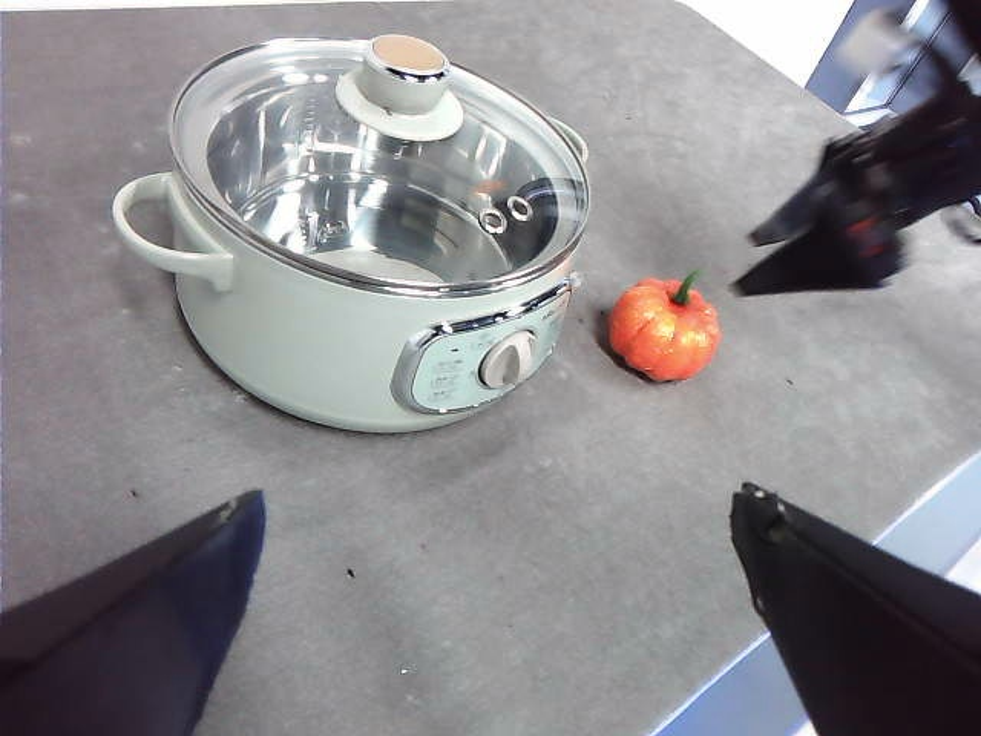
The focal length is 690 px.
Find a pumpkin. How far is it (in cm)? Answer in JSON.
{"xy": [664, 330], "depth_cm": 50.2}
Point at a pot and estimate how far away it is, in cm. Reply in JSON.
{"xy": [353, 330], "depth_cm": 34.8}
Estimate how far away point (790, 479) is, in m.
0.505
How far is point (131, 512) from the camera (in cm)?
37.2
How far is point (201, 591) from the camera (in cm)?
10.6
